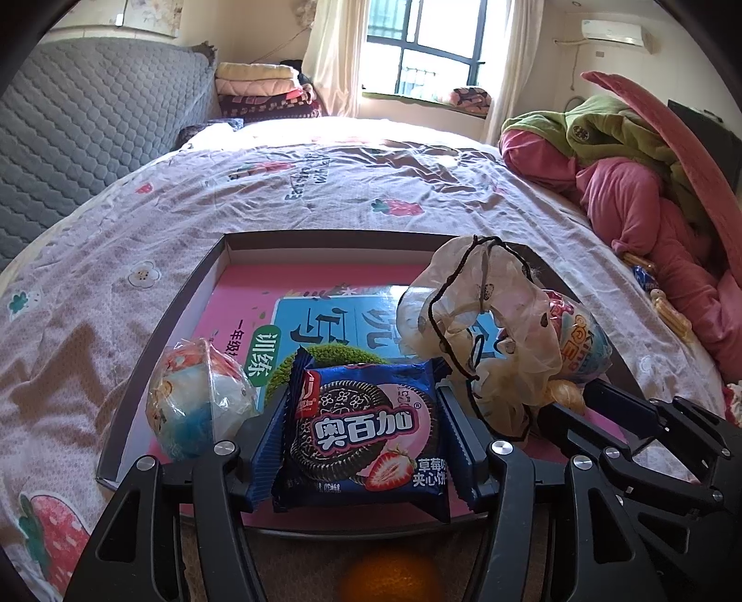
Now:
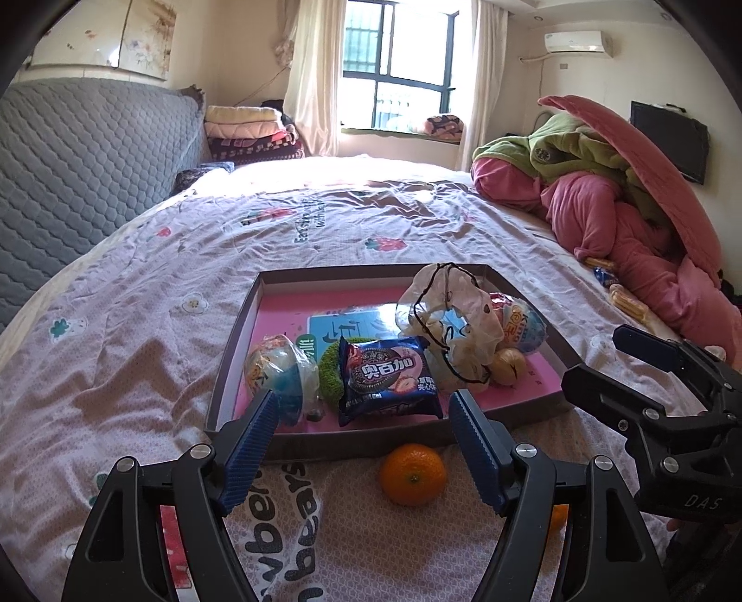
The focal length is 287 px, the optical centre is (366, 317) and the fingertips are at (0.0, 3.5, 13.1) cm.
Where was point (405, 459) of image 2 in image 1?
[379, 586]
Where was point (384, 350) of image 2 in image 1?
[364, 388]
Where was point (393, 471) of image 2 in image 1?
[360, 596]
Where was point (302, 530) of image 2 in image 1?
out of view
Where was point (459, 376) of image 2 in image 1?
[489, 426]
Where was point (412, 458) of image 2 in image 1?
[391, 587]
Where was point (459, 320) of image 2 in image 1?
[498, 330]
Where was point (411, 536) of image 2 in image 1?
out of view
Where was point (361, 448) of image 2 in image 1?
[314, 542]
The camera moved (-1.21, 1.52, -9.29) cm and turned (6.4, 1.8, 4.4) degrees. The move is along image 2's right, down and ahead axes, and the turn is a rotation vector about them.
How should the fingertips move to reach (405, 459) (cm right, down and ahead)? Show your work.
Match in image 1: (379, 586)
Lens distortion: too large to triangulate
Estimated depth: about 14.7 cm
Right of the camera: about 2.2 cm
Down from the camera: about 8.0 cm
Offset = (right, down, depth) - fingertips = (2.2, 8.0, 14.7) - (0.0, 3.5, 13.1) = (2.2, 4.5, 1.6) cm
Would the fingertips close on that exact spot? no
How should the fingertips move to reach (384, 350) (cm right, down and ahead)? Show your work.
Match in image 1: (364, 388)
Lens distortion: small
With the camera's turn undone = (364, 388) rotated by (-6.4, -1.8, -4.4) degrees = (362, 423)
Shift in y = 423 - 350 = 73 px
Pixels from centre = 423 - 317 = 106 px
Depth = (focal length * move down - pixels from centre * move ahead) / shift = (287 * 1.52 - 106 * (-9.29)) / 73 = (436.24 - (-984.74)) / 73 = 1420.98 / 73 = 19.5 cm
Right of the camera = (x - centre x) * depth / focal length = (384 - 366) * 19.5 / 287 = 1.2 cm
Down from the camera = (y - centre y) * depth / focal length = (350 - 317) * 19.5 / 287 = 2.2 cm
Offset = (right, down, depth) - fingertips = (1.2, 2.2, 19.5) - (0.0, 3.5, 13.1) = (1.2, -1.3, 6.4) cm
Would the fingertips close on that exact spot? no
